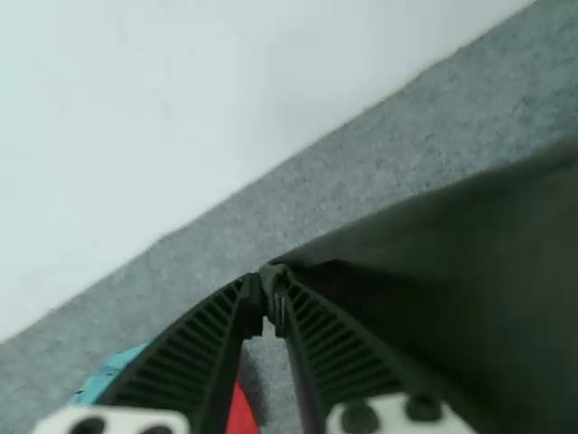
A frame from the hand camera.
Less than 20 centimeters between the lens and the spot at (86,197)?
no
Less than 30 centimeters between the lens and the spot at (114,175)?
no
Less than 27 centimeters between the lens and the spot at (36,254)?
no
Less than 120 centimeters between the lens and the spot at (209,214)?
yes
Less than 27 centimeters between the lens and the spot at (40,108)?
no
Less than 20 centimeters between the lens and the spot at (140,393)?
yes
